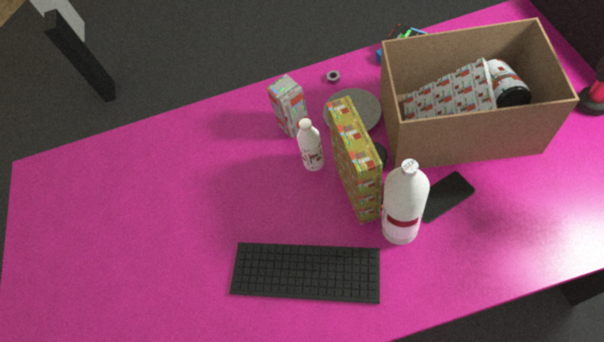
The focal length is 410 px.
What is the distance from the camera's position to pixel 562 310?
1.669 meters

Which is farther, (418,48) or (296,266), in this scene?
(418,48)

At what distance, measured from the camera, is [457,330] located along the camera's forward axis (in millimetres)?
1687

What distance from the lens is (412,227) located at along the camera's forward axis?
0.910 meters

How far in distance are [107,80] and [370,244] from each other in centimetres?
222.7

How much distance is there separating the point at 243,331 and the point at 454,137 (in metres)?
0.674

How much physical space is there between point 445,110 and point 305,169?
1.308 feet

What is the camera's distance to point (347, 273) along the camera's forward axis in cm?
96.8

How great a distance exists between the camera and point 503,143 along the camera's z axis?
39.74 inches

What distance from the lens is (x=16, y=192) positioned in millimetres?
1250

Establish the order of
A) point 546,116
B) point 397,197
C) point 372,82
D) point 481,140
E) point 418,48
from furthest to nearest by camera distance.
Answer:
point 372,82 → point 418,48 → point 481,140 → point 546,116 → point 397,197

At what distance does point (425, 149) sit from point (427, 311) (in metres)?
0.379

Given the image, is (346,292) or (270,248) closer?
(346,292)

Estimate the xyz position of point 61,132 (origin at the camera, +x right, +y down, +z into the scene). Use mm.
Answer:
(-1495, -237, 2548)

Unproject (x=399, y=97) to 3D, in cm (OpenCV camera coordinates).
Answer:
(29.0, -21.9, 121.5)

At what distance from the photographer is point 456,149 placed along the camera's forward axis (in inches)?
40.26

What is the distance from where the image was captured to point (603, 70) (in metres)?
0.995
